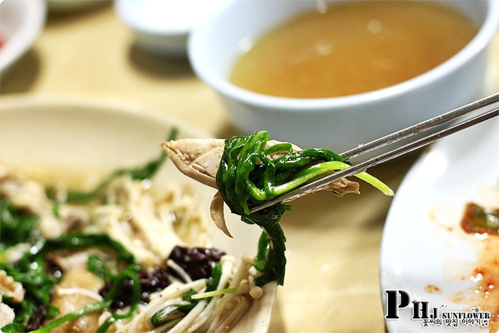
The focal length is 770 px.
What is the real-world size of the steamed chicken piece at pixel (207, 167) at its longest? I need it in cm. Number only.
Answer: 7.5
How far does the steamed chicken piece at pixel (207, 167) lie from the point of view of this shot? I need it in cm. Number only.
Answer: 29.4
